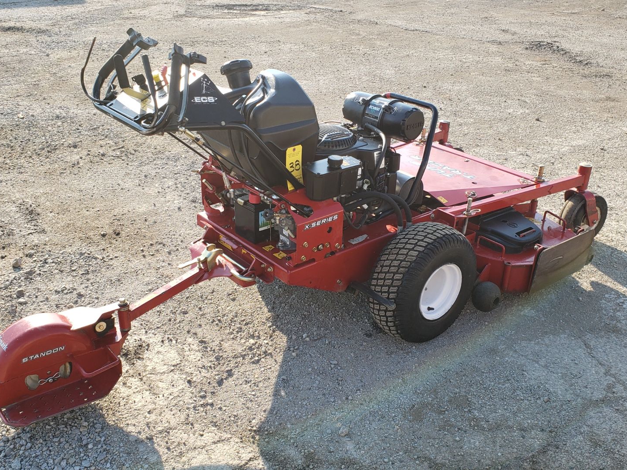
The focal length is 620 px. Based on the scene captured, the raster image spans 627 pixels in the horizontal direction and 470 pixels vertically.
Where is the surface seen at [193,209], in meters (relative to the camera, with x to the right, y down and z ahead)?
(-1.18, -0.26, 6.22)

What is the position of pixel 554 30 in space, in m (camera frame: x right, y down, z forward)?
(5.77, -4.88, 14.73)

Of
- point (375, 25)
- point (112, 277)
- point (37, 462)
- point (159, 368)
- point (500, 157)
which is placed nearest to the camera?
point (37, 462)

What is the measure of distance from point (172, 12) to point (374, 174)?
41.8 ft

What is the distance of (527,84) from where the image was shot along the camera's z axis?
10811 millimetres

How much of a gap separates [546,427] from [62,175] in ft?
18.2

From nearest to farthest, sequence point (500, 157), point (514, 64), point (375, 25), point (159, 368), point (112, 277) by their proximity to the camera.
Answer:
point (159, 368) → point (112, 277) → point (500, 157) → point (514, 64) → point (375, 25)

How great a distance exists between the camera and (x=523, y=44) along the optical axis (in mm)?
13405

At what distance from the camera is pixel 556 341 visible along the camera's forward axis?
4.49 metres

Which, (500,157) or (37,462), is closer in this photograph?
(37,462)

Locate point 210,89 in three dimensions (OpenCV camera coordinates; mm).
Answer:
(-547, -775, 3345)

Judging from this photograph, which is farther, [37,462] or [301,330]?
[301,330]

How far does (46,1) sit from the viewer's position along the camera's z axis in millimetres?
16117

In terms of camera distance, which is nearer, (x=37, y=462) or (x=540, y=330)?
(x=37, y=462)

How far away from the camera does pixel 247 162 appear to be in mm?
3784

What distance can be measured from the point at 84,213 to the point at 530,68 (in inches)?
353

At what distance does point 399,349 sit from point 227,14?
1300cm

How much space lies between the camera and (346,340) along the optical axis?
4452 millimetres

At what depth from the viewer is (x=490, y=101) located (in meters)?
9.89

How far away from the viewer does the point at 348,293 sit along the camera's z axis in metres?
4.96

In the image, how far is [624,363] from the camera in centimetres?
429

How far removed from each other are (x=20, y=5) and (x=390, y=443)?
15790 millimetres

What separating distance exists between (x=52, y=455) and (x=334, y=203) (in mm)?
2186
